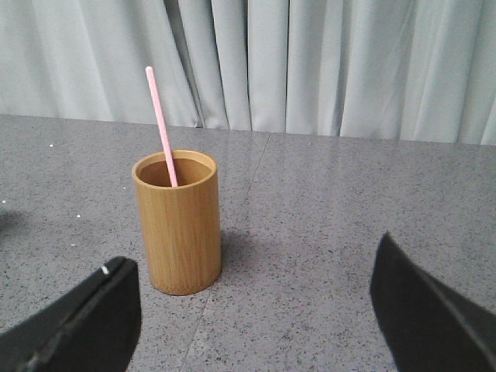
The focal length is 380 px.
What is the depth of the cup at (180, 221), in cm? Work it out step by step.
Real span ≈ 7.5 cm
Opposite edges: (142, 228), (218, 215)
Apparent span = √((218 - 142)² + (228 - 215)²) = 77 px
Depth = focal length × real span / apparent span = 380 × 7.5 / 77 = 37.0 cm
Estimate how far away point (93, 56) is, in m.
0.787
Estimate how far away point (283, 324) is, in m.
0.365
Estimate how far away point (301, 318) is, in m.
0.372
